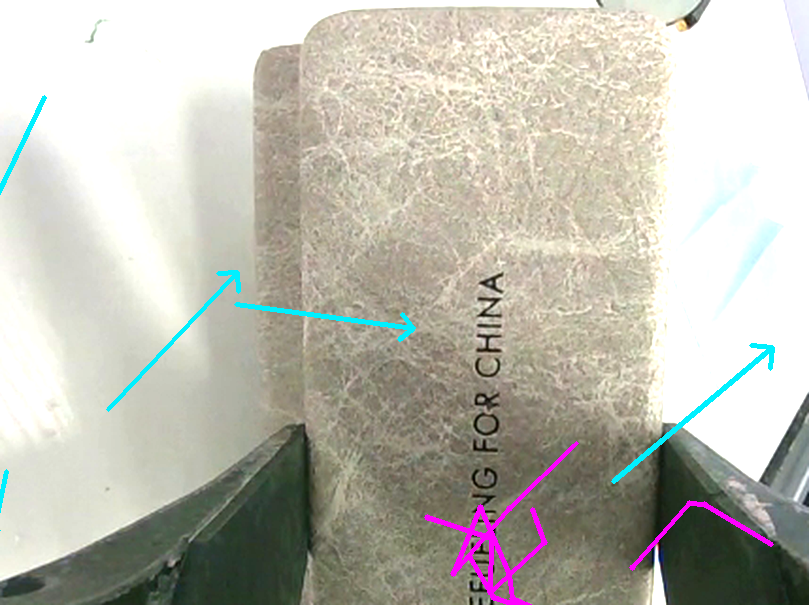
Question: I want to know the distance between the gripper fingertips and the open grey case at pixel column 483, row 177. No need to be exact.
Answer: 54 mm

